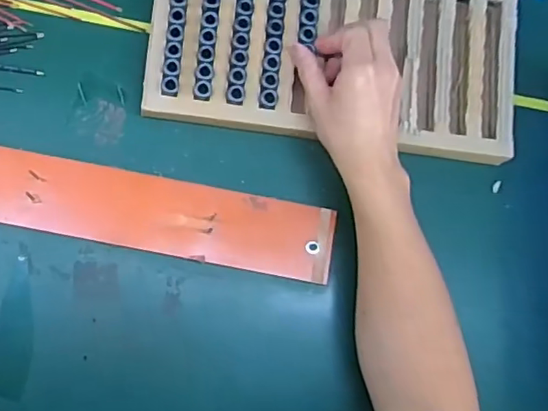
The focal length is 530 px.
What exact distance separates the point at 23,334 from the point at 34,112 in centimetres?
21.4

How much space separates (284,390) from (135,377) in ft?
0.452

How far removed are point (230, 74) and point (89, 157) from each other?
0.158 metres

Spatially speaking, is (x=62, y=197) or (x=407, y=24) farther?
(x=407, y=24)

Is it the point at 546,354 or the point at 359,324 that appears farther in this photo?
the point at 546,354

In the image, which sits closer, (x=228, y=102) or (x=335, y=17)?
(x=228, y=102)

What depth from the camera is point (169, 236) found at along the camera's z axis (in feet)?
1.617

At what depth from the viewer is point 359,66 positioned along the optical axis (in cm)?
47.9

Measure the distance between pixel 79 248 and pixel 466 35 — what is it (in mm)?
440

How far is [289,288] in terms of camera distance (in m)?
0.518

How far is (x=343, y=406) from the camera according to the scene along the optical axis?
0.508 meters

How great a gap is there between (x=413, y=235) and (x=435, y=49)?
0.203 m

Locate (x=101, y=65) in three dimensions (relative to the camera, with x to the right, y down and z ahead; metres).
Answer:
(-0.173, -0.141, 0.511)

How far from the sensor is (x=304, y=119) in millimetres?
526

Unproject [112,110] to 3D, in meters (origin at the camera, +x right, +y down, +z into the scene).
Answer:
(-0.161, -0.095, 0.507)

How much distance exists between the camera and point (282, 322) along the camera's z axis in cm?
51.1

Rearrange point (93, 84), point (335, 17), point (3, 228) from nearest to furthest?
point (3, 228) < point (93, 84) < point (335, 17)

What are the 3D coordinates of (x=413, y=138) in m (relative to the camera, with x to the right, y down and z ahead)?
(0.128, -0.065, 0.557)

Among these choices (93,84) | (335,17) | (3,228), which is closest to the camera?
(3,228)

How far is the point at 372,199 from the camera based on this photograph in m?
0.494

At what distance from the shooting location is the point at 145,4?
20.60 inches

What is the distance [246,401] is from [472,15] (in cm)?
44.1

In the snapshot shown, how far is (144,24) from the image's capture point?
522 millimetres
